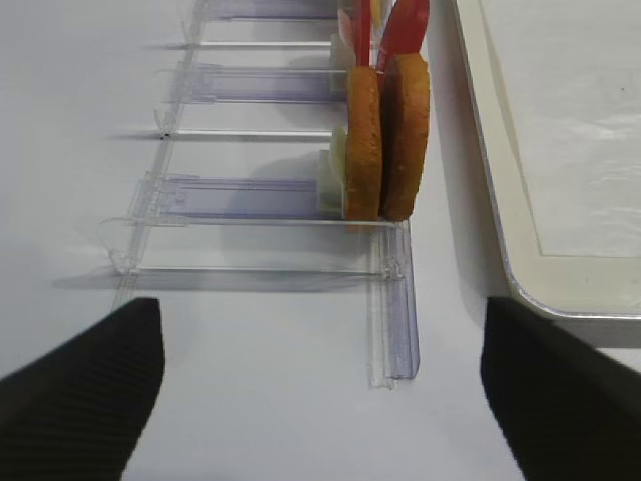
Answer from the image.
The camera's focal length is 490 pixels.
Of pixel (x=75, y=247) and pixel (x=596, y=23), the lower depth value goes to pixel (x=75, y=247).
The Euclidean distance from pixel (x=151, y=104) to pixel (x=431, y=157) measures 0.227 m.
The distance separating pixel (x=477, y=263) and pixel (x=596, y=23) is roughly 0.280 m.
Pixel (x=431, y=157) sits 0.362 m from the camera.
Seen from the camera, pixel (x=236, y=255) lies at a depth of 0.322 m.
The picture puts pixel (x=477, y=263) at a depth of 0.315 m.
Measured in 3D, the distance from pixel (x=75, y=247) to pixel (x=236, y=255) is 0.107 m.
